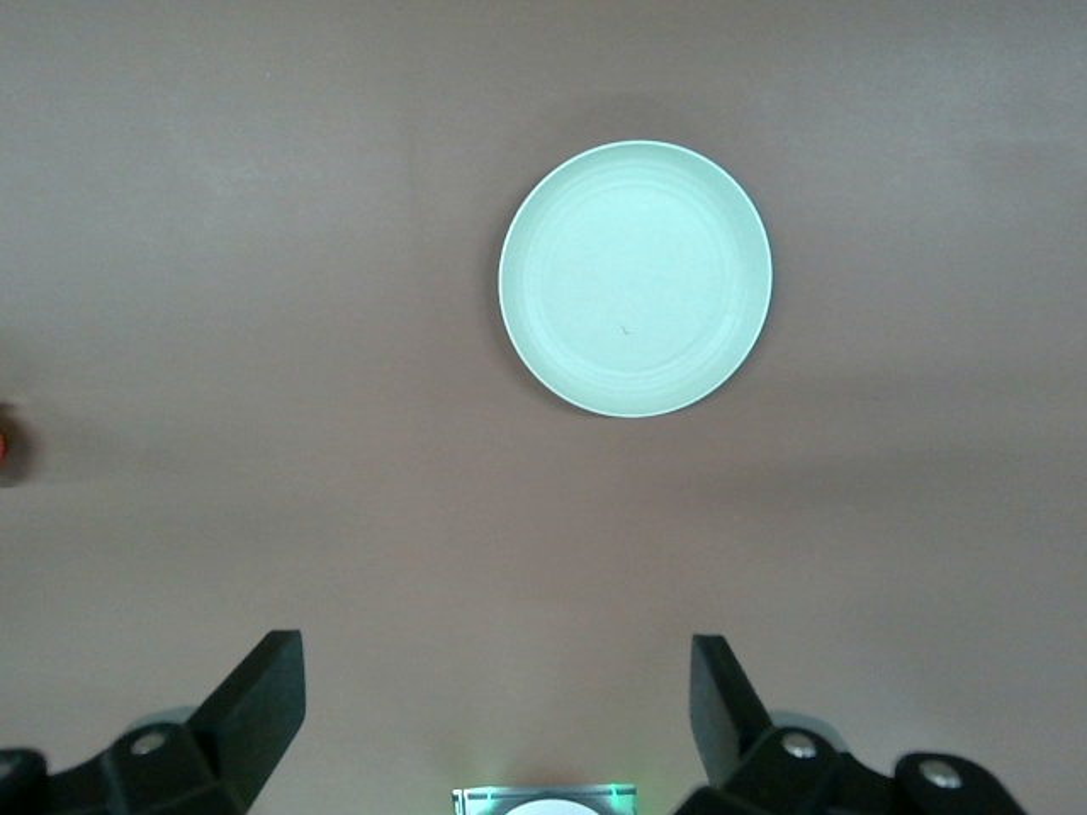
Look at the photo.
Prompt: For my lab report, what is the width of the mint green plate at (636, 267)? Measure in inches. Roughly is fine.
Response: Close to 9 inches.

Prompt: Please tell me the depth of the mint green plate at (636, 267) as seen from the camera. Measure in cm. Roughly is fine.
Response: Roughly 56 centimetres.

